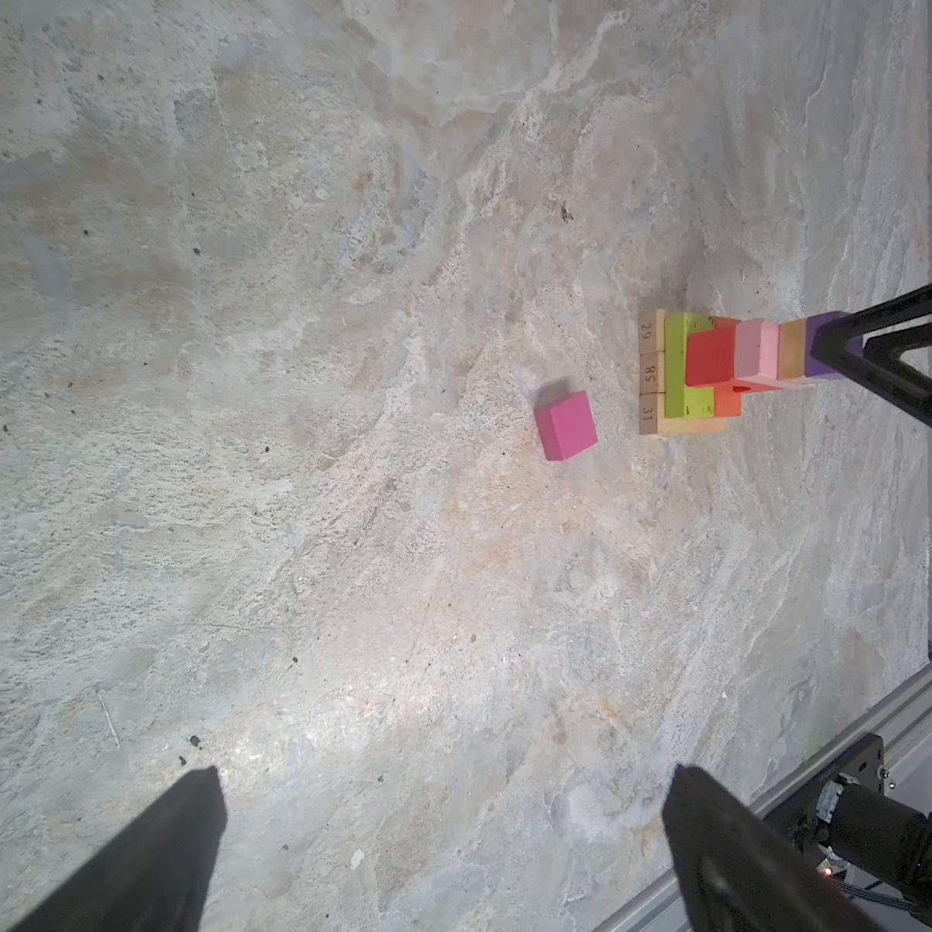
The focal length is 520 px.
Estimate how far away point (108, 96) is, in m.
0.197
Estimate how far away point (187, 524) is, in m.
0.218
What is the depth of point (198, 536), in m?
0.219
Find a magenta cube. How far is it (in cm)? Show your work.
Location: (567, 422)
Edge pixels: (559, 401), (575, 454)
Apparent size = √((575 - 559)² + (454 - 401)²) = 55 px
Real size ≈ 3.0 cm
Distance from the camera = focal length · real size / apparent size = 520 · 3.0 / 55 = 28.4 cm
